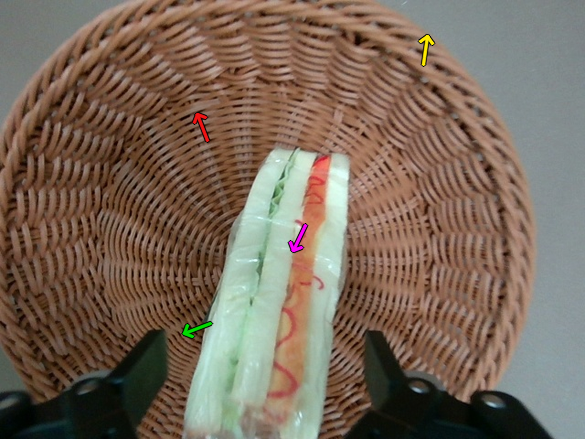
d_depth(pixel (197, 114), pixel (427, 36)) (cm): 5.2
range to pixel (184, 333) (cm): 23.9
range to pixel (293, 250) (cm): 16.0
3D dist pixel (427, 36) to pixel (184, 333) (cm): 22.4
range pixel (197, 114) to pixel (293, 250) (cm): 11.3
